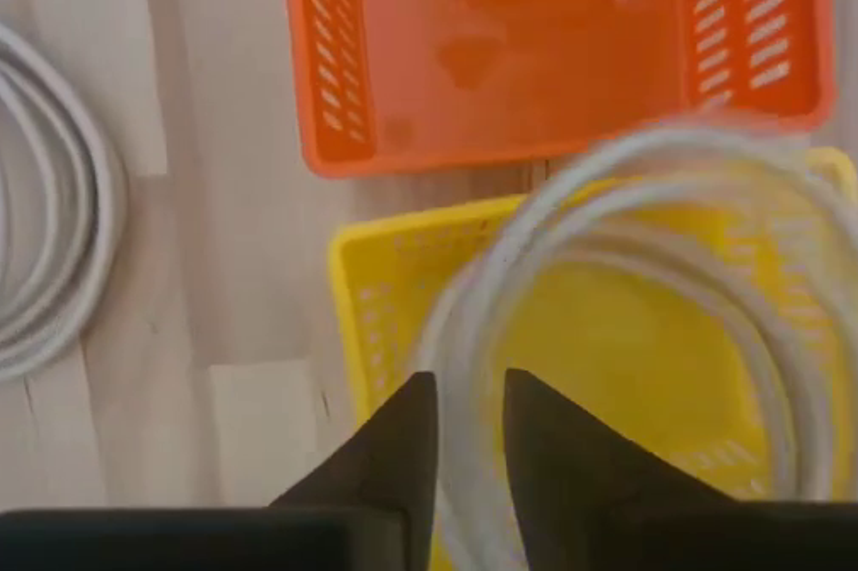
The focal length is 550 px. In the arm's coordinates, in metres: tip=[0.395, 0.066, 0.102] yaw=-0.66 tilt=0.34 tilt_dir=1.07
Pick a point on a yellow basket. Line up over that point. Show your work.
Yellow basket: pixel (391, 313)
Where the gripper would land: (472, 388)
Offset right in the picture ≈ -0.026 m
Offset up in the picture ≈ 0.010 m
Picture right, in the arm's axes = (cos(yaw), sin(yaw)) = (cos(-0.66), sin(-0.66)) = (0.790, -0.613)
Picture up, in the arm's axes = (-sin(yaw), cos(yaw)) = (0.613, 0.790)
Move = offset right · picture right + offset up · picture up = -0.026 · (0.790, -0.613) + 0.010 · (0.613, 0.790) = (-0.014, 0.024) m
New position = tip + move = (0.395, 0.066) + (-0.014, 0.024) = (0.381, 0.090) m
Distance to move = √((-0.014)² + 0.024²) = 0.028 m
Already lined up (within 0.02 m)? 0.028 ≥ 0.02, so no
